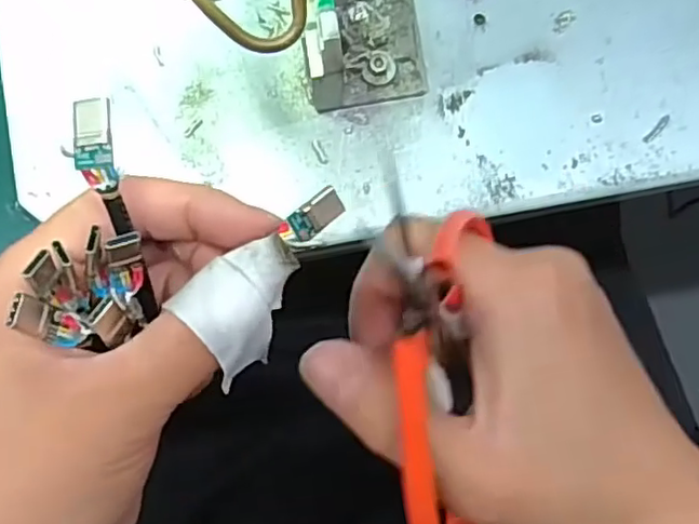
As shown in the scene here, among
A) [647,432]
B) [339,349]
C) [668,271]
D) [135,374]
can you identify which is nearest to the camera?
[135,374]

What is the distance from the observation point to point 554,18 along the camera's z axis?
0.821 feet

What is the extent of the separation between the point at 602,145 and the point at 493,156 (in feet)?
0.120

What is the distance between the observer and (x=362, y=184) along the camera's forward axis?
0.245 meters

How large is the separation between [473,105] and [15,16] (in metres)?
0.173

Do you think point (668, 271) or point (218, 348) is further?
point (668, 271)

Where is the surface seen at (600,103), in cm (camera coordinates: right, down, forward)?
(8.5, -5.5, 24.8)

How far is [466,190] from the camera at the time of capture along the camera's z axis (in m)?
0.245

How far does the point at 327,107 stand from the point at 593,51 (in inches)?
3.70

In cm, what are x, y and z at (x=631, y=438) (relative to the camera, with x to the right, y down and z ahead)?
(7.2, 4.5, 18.8)

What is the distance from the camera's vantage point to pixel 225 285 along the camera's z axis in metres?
0.157

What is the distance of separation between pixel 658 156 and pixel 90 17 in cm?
20.8

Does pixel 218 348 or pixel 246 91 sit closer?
pixel 218 348

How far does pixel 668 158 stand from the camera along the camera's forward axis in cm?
24.7

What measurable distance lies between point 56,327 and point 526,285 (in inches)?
4.52

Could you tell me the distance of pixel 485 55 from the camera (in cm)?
24.9

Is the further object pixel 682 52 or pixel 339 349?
pixel 682 52

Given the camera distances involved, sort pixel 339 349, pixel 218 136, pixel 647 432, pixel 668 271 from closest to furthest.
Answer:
pixel 339 349, pixel 647 432, pixel 218 136, pixel 668 271

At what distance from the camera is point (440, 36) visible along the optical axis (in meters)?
0.249

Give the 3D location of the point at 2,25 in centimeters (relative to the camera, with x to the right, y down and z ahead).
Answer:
(-13.1, -9.0, 24.8)

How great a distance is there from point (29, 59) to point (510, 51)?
0.575 ft

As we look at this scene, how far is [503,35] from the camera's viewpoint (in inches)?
9.84

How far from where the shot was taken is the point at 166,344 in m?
0.151
